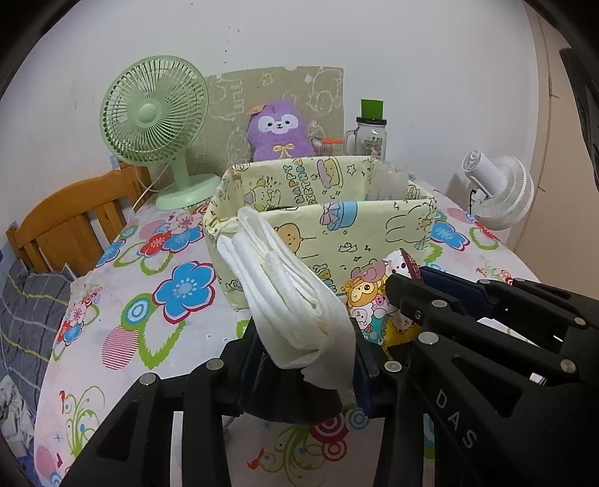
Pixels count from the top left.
**In a horizontally flipped copy of this photo, which side of the purple plush would the green desk fan be on: left or right?**
Right.

**Flicking between left and right images of a stereo camera here, which would appear to jump less: the purple plush or the green desk fan?**
The purple plush.

**If this photo were rotated 180 degrees, would the purple plush end up to the left or right of the green desk fan?**
Left.

**Suppose the lens is sharp at the distance of the purple plush. Is the green desk fan blurry from being in front of the focus or behind the focus?**
In front of the focus.

